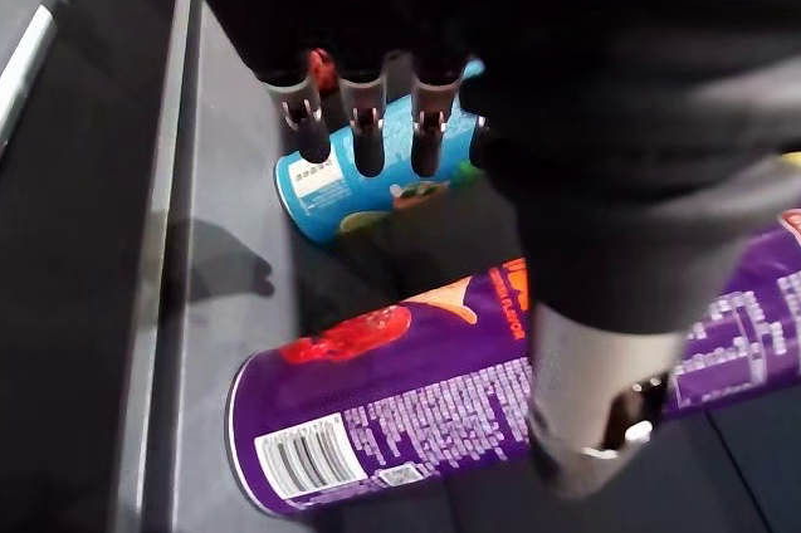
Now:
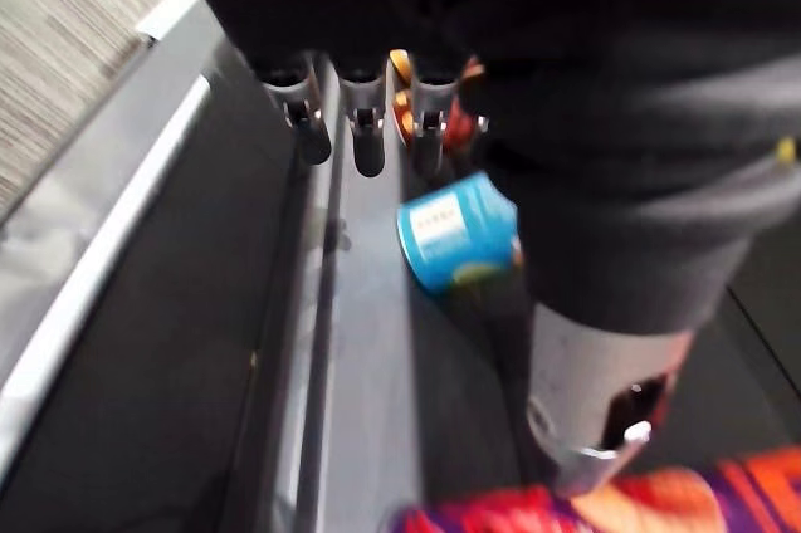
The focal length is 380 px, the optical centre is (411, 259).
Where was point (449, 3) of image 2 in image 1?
on the gripper
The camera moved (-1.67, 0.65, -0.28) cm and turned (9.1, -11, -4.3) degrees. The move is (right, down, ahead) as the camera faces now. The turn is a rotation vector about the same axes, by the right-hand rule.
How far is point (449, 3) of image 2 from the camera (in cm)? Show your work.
In image 1: it moves with the camera, so can't triangulate
Depth ≈ 5.3 cm
